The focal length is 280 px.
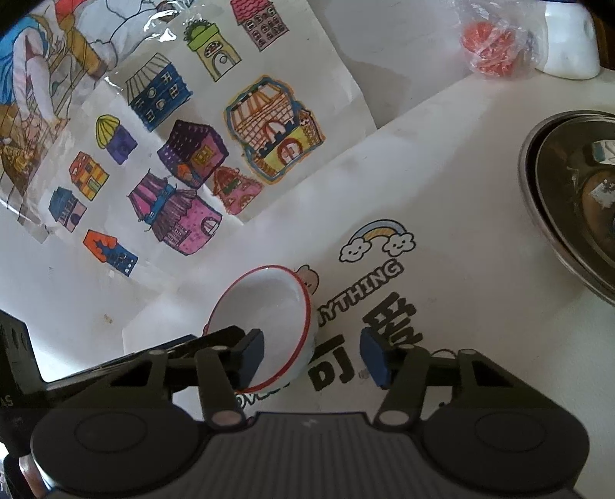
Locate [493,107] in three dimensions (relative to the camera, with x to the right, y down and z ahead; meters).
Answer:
(0.191, -0.165, 0.215)

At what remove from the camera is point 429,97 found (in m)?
0.28

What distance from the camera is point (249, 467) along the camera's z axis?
1.61 inches

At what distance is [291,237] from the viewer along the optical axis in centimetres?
27.1

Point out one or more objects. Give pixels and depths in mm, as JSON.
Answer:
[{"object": "red-rimmed bowl", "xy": [269, 318], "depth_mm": 186}]

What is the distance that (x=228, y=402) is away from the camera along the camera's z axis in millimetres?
61

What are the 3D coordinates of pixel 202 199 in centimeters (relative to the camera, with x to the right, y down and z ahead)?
(-12.1, -7.6, 29.8)

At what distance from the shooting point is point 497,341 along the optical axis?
12.8 cm

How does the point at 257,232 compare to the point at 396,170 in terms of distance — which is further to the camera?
the point at 257,232

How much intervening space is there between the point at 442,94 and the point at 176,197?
0.34 m

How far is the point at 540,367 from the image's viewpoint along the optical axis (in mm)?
105

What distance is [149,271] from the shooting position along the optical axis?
1.102ft

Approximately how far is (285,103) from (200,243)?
0.20 m

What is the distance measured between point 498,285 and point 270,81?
266mm

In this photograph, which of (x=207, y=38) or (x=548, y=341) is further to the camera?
(x=207, y=38)

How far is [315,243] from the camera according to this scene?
24.8 cm

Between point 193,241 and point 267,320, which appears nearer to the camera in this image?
point 267,320

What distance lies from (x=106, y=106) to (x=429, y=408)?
0.36m
